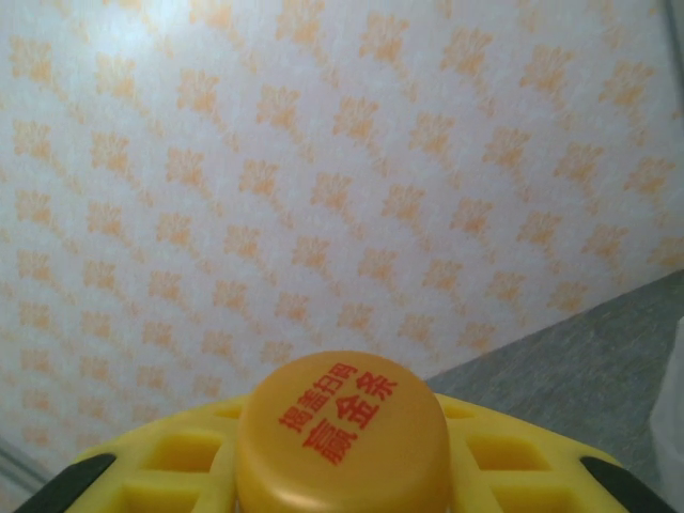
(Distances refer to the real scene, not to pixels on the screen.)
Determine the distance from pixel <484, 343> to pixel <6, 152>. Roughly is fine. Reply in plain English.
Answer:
Going straight from pixel <484, 343> to pixel <6, 152> covers 705 mm.
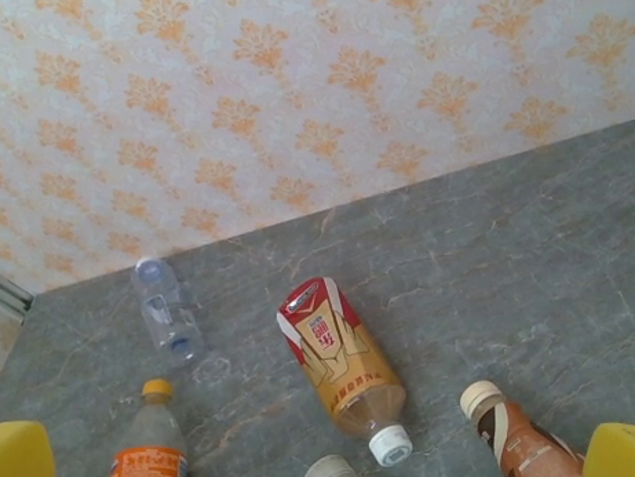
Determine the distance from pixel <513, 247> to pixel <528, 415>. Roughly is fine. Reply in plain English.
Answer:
Going straight from pixel <513, 247> to pixel <528, 415> covers 162 mm.
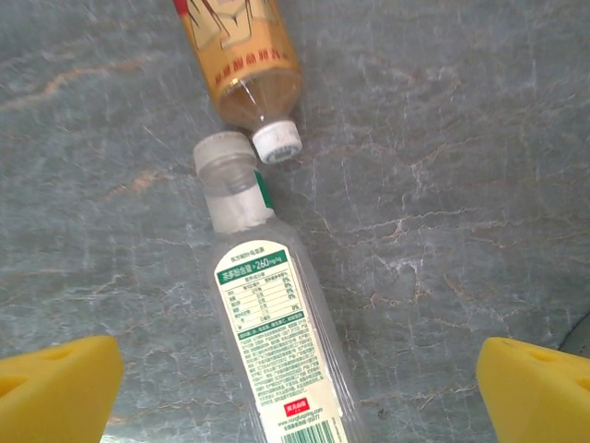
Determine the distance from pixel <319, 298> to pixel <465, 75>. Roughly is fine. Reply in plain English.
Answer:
Going straight from pixel <319, 298> to pixel <465, 75> covers 217 mm.
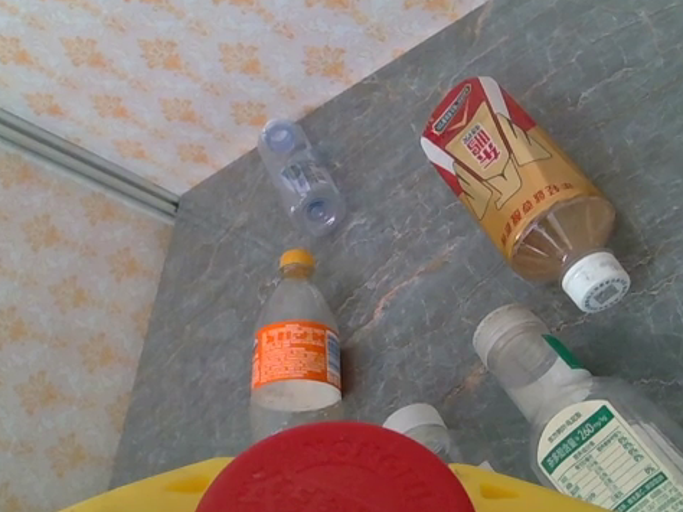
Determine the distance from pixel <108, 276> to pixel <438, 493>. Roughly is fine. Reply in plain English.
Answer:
Going straight from pixel <108, 276> to pixel <438, 493> covers 861 mm.
